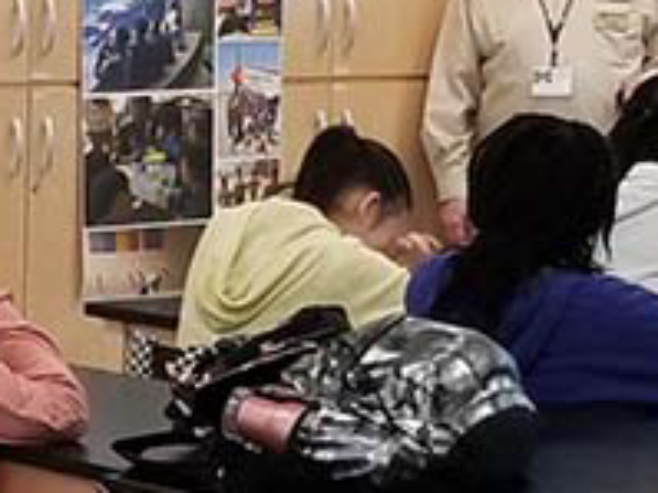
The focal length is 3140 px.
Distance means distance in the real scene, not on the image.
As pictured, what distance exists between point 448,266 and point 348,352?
2.25 ft

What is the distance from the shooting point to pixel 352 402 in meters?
3.42

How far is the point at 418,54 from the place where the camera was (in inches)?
289

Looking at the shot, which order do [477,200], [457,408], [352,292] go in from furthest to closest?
1. [352,292]
2. [477,200]
3. [457,408]

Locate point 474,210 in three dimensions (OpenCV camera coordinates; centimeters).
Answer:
(19, -5, 401)

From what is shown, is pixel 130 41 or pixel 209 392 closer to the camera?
pixel 209 392

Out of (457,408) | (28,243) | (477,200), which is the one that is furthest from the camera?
(28,243)

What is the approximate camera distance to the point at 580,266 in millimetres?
4041

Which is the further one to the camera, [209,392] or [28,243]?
[28,243]

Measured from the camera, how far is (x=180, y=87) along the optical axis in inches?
275

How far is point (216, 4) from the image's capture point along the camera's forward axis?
7008mm

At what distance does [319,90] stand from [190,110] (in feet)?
1.14

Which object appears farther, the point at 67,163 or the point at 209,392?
the point at 67,163

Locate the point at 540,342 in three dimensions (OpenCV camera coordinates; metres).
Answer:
(0.27, 0.12, 4.04)

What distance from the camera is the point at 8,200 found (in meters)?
6.74

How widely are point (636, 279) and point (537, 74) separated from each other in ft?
7.46

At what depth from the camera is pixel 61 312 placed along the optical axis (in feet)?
22.5

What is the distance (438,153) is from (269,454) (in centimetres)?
385

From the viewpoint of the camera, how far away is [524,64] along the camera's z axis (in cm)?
720

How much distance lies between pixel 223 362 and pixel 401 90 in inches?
150

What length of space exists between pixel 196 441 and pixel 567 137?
64 cm

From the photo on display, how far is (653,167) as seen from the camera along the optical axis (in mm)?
5056

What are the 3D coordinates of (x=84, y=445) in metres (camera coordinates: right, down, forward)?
(-0.30, 0.25, 3.93)
